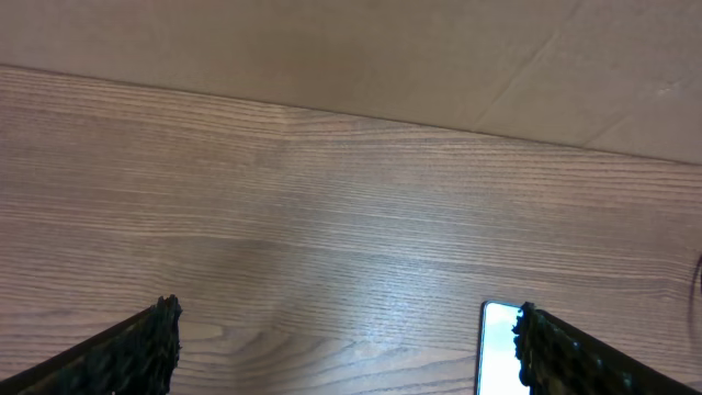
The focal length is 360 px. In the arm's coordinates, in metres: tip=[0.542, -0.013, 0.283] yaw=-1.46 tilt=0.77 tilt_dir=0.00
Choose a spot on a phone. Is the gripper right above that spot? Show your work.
Phone: pixel (498, 368)
Spot straight below the gripper: (318, 315)
Error right in the picture ≈ 0.184 m
Error up in the picture ≈ -0.049 m
Picture right, in the arm's axes = (cos(yaw), sin(yaw)) = (cos(-1.46), sin(-1.46)) = (0.111, -0.994)
Picture up, in the arm's axes = (-sin(yaw), cos(yaw)) = (0.994, 0.111)
Move = error right × picture right + error up × picture up = 0.184 × (0.111, -0.994) + (-0.049) × (0.994, 0.111) = (-0.028, -0.188) m
Goal = tip + move = (0.542, -0.013) + (-0.028, -0.188) = (0.514, -0.201) m
Distance to move = √((-0.028)² + (-0.188)²) = 0.190 m
Lined up (within 0.02 m)? 0.190 ≥ 0.02, so no
